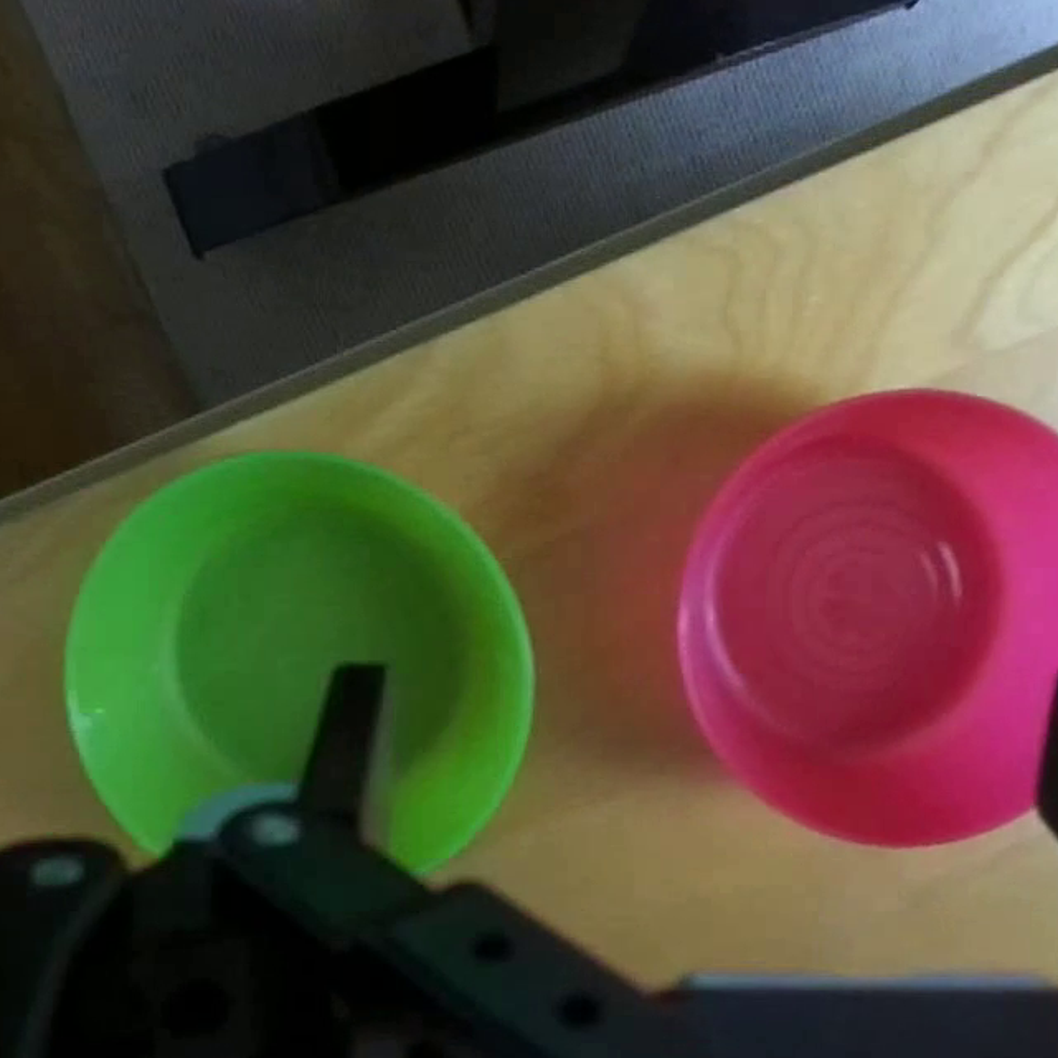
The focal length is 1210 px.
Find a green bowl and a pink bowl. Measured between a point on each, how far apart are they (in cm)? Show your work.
Green bowl: at (297, 631), depth: about 35.2 cm
Pink bowl: at (855, 599), depth: about 34.5 cm
Gap in the image plane: about 16.0 cm
Depth gap = 35.2 - 34.5 = 0.7 cm
Straight-line distance = sqrt(gap in the image plane^2 + depth gap^2) = sqrt(16.0^2 + 0.7^2) = 16.0 cm
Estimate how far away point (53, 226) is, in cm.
108.8
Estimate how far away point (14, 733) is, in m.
0.359
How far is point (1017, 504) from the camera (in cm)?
32.7
